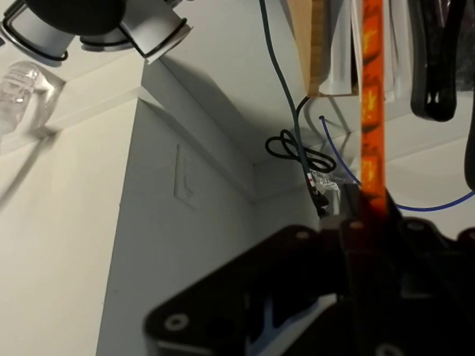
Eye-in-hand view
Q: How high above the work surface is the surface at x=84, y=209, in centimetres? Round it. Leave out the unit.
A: 29
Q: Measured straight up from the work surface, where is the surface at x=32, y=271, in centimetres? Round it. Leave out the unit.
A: 36
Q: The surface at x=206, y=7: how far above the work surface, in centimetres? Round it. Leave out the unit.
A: 0
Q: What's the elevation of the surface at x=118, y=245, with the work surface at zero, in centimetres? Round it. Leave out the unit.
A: 36
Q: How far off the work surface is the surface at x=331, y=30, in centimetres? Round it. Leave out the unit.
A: 38
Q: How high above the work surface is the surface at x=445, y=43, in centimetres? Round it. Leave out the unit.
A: 40
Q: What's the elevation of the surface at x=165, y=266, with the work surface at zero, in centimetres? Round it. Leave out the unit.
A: 36
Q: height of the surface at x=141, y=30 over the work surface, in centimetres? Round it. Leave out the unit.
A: 33
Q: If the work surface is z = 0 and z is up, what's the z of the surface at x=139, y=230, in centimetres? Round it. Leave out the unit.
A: 32
